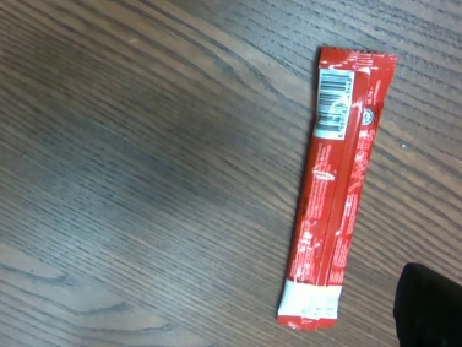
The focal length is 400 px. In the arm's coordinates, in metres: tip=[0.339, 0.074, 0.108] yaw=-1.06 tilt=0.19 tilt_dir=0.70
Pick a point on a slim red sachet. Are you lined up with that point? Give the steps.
Slim red sachet: pixel (355, 71)
Where the gripper would land: (186, 148)
Gap right in the image: about 0.079 m
Gap up in the image: about 0.041 m
Image right, in the arm's axes = (cos(yaw), sin(yaw)) = (cos(-1.06), sin(-1.06)) = (0.489, -0.872)
Image up, in the arm's axes = (-sin(yaw), cos(yaw)) = (0.872, 0.489)
Move = gap right * image right + gap up * image up = 0.079 * (0.489, -0.872) + 0.041 * (0.872, 0.489) = (0.074, -0.049) m
Target = tip + move = (0.339, 0.074) + (0.074, -0.049) = (0.413, 0.025) m
Length of the move = sqrt(0.074^2 + (-0.049)^2) = 0.089 m
Lined up (within 0.02 m)? 0.089 >= 0.02, so no
